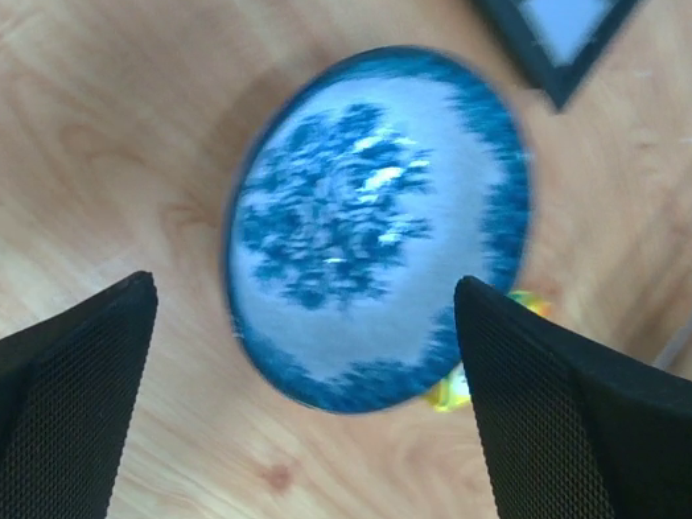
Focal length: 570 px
What's the forward offset of the blue floral bowl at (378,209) from the fingertips along the tool axis? Report lengths in inches.

about 3 inches

How far does the blue floral bowl sit to either side of the jaws? Report lengths in inches.

right 1 inch

